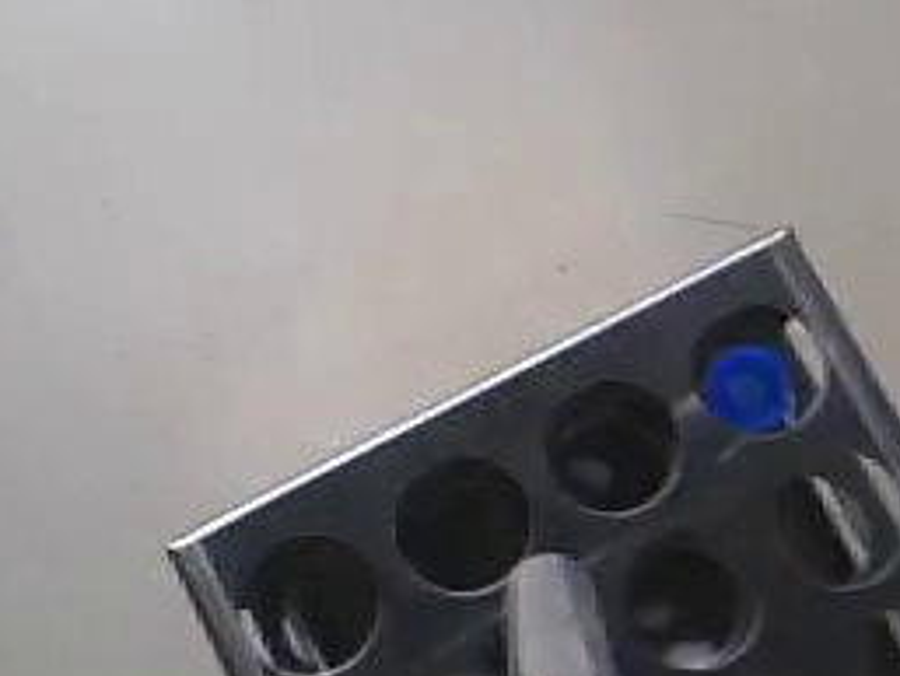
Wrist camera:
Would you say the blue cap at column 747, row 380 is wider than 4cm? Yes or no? no
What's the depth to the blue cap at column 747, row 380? 26.8cm
